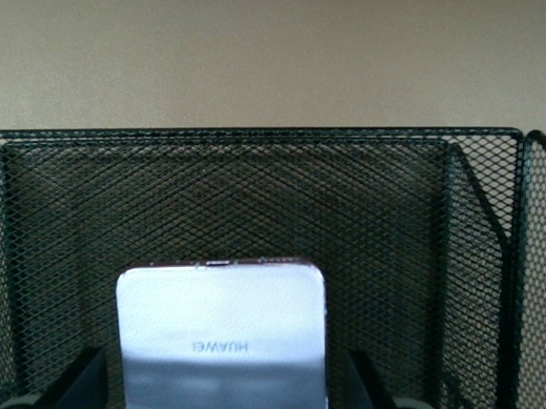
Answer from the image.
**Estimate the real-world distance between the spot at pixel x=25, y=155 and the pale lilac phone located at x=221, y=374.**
0.16 meters.

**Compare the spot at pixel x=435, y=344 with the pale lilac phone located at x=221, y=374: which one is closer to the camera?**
The pale lilac phone located at x=221, y=374.

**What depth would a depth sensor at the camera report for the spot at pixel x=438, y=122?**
0.23 meters.

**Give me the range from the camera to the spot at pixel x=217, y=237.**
0.22 meters.

